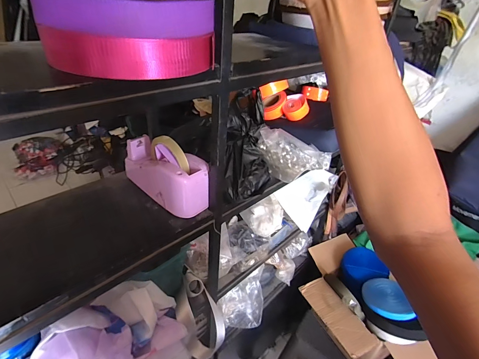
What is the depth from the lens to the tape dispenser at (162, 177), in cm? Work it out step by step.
Edge pixels: (126, 145), (208, 201)
Actual size across the view ≈ 19.4 cm
Apparent size = √((208 - 126)² + (201 - 145)²) = 99 px
Focal length ≈ 280 px
Distance = focal length · actual size / apparent size = 280 · 19.4 / 99 = 54.9 cm
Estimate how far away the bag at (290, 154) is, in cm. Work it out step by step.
Edge pixels: (259, 133), (329, 168)
Actual size across the view ≈ 17.3 cm
Apparent size = √((329 - 259)² + (168 - 133)²) = 78 px
Distance = focal length · actual size / apparent size = 280 · 17.3 / 78 = 62.1 cm
